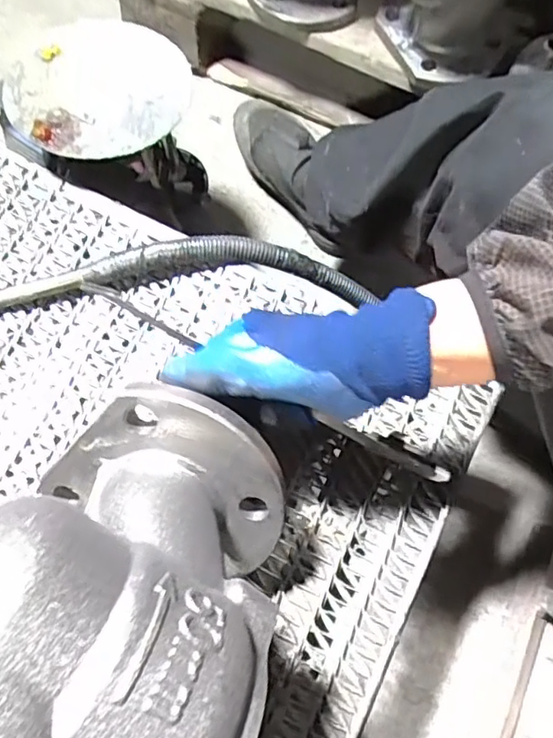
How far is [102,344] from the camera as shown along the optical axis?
495mm

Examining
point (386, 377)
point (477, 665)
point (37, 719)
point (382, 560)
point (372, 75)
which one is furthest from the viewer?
point (372, 75)

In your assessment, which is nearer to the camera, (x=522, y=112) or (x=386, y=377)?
(x=386, y=377)

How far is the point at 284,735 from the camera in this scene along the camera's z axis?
39.0cm

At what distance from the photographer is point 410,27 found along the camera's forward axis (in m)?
0.726

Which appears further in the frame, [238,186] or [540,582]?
[238,186]

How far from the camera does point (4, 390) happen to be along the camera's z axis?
47.6 cm

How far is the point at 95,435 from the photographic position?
354 mm

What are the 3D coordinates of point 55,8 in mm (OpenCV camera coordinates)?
(-337, -549, 896)

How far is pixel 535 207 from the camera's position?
291 millimetres

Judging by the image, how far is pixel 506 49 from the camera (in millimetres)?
737

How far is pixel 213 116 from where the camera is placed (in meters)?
0.846

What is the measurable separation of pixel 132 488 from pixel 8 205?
345mm

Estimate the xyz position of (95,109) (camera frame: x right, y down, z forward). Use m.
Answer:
(-0.161, -0.231, 0.522)

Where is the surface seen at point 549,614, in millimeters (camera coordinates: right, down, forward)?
(274, 246, 582)

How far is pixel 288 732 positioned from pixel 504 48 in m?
0.785

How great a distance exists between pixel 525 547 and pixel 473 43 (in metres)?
0.603

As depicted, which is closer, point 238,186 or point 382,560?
point 382,560

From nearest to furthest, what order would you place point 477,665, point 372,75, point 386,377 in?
point 386,377, point 477,665, point 372,75

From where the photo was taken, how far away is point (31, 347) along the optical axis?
492 mm

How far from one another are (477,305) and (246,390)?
0.427 feet

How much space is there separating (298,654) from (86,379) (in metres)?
0.269

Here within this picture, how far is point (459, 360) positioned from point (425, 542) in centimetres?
18.9
